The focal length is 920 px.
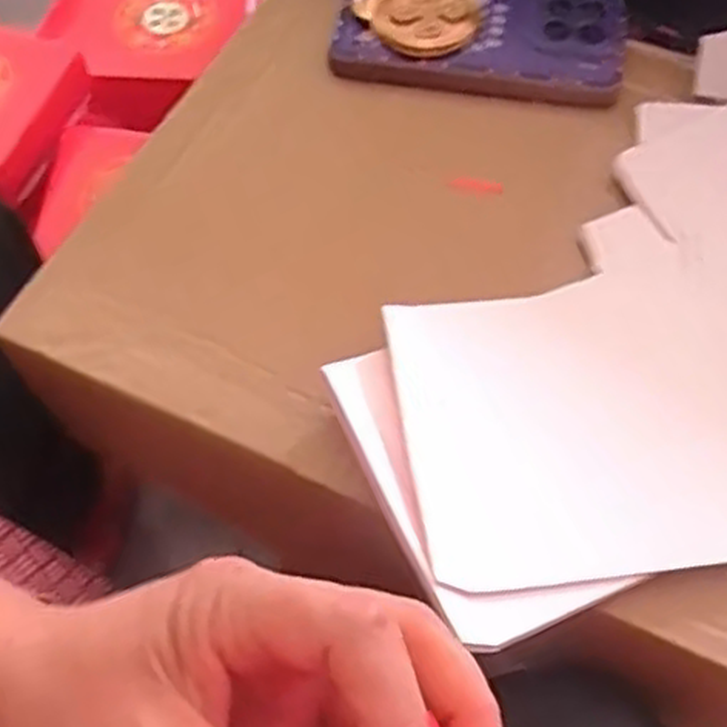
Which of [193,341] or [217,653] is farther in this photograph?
[193,341]

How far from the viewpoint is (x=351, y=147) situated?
471 millimetres

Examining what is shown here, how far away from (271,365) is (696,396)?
7.13 inches

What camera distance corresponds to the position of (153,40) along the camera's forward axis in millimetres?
735

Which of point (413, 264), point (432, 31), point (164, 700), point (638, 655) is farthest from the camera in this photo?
point (432, 31)

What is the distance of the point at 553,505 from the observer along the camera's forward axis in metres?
0.350

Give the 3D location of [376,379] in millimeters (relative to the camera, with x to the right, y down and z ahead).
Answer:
(5, 7, 368)

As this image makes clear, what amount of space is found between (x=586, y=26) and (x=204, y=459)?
301 millimetres

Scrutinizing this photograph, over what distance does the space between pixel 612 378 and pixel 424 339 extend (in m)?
0.081

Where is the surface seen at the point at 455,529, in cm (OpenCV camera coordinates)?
(3.4, 6.1, 33.6)

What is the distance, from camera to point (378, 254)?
1.444 ft

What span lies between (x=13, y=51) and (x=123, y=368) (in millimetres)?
386

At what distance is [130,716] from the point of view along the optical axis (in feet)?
0.691

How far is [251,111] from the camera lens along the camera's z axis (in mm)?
484

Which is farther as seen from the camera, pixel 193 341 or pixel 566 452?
pixel 193 341

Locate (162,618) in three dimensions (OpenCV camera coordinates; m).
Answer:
(-0.049, 0.062, 0.221)

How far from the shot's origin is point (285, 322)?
0.413 meters

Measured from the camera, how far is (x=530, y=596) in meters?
0.328

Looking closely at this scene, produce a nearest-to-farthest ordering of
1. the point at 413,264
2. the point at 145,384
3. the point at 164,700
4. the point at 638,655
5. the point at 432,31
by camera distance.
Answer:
1. the point at 164,700
2. the point at 638,655
3. the point at 145,384
4. the point at 413,264
5. the point at 432,31

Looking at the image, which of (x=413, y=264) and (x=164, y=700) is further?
(x=413, y=264)

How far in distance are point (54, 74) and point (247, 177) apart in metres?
0.291

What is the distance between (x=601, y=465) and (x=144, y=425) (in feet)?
0.644

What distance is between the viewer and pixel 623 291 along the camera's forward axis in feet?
1.341
